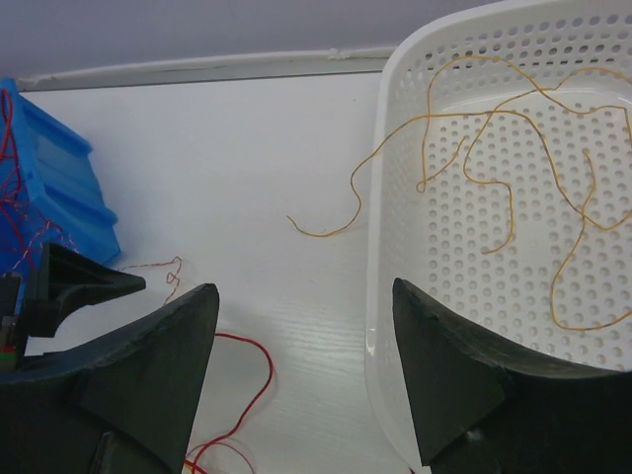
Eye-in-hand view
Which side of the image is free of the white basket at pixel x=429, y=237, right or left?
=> left
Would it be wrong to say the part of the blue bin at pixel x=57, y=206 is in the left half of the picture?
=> no
